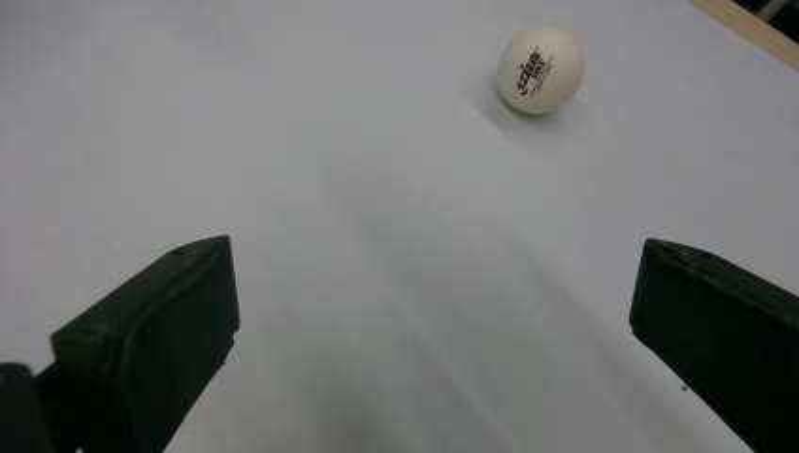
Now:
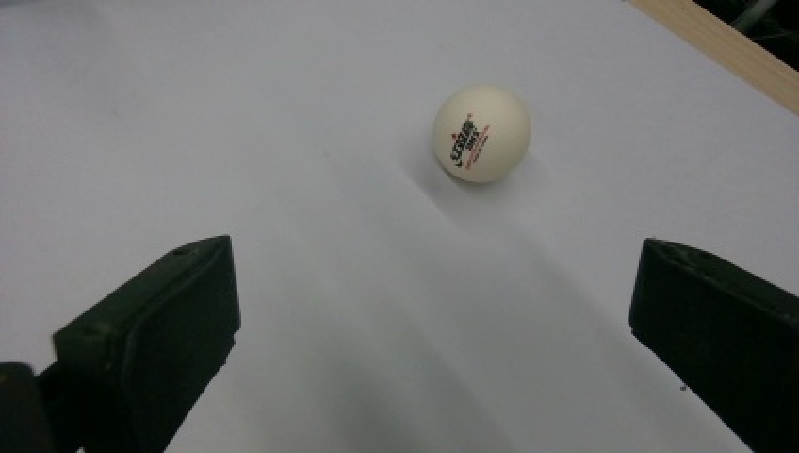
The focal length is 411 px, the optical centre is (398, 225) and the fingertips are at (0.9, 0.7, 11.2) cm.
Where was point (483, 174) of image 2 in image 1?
[541, 105]
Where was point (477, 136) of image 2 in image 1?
[543, 65]
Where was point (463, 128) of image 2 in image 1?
[530, 59]
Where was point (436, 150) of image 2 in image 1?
[499, 82]
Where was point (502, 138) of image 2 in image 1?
[562, 68]
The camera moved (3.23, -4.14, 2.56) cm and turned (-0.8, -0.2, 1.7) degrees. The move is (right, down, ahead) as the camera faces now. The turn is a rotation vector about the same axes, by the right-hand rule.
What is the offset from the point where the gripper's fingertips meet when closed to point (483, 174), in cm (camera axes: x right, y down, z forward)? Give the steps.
Match in image 1: (541, 105)
Lens distortion: small
Without the rotation = (541, 105) rotated by (0.8, 0.2, -1.7) degrees = (539, 94)
Disparity in y = 94 - 174 = -80 px
Pixels from centre = 94 - 225 = -131 px
Depth = (focal length · move down - pixels from centre · move ahead) / disparity = (411 · (-4.14) - (-131) · 2.56) / (-80) = (-1701.54 - (-335.36)) / (-80) = -1366.18 / (-80) = 17.1 cm
Right of the camera = (x - centre x) · depth / focal length = (483 - 398) · 17.1 / 411 = 3.5 cm
Down from the camera = (y - centre y) · depth / focal length = (174 - 225) · 17.1 / 411 = -2.1 cm
From the fingertips = (right, down, depth) - fingertips = (3.5, -2.1, 17.1) - (0.9, 0.7, 11.2) = (2.6, -2.8, 5.9) cm
Between the fingers? no
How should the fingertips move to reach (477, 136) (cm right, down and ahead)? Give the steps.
Match in image 1: (543, 65)
Lens distortion: small
Without the rotation = (543, 65) rotated by (0.8, 0.2, -1.7) degrees = (541, 54)
Disparity in y = 54 - 136 = -82 px
Pixels from centre = 54 - 225 = -171 px
Depth = (focal length · move down - pixels from centre · move ahead) / disparity = (411 · (-4.14) - (-171) · 2.56) / (-82) = (-1701.54 - (-437.76)) / (-82) = -1263.78 / (-82) = 15.4 cm
Right of the camera = (x - centre x) · depth / focal length = (477 - 398) · 15.4 / 411 = 3.0 cm
Down from the camera = (y - centre y) · depth / focal length = (136 - 225) · 15.4 / 411 = -3.3 cm
From the fingertips = (right, down, depth) - fingertips = (3.0, -3.3, 15.4) - (0.9, 0.7, 11.2) = (2.1, -4.0, 4.2) cm
Between the fingers? no
